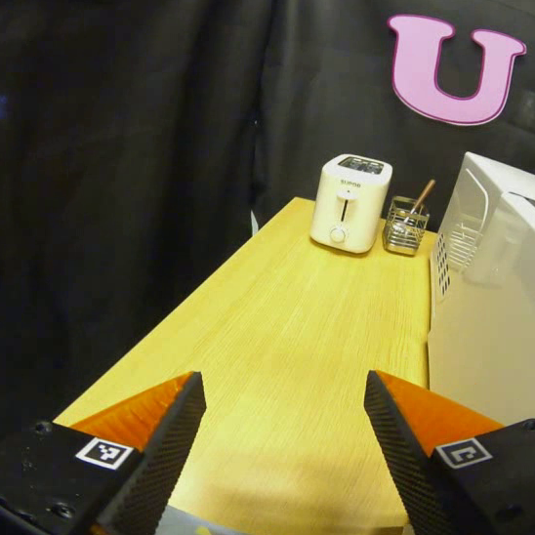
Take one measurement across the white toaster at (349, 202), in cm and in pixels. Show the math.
Real size ≈ 11.9 cm
Opposite edges: (317, 195), (382, 210)
Apparent size = √((382 − 317)² + (210 − 195)²) = 67 px
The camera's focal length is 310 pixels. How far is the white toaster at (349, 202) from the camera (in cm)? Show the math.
Distance = focal length × real size ÷ apparent size = 310 × 11.9 ÷ 67 = 55.1 cm
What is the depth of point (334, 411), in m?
0.272
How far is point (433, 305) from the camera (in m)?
0.419
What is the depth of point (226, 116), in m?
0.631
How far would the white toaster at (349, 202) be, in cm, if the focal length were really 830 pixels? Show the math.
Distance = focal length × real size ÷ apparent size = 830 × 11.9 ÷ 67 = 147.4 cm
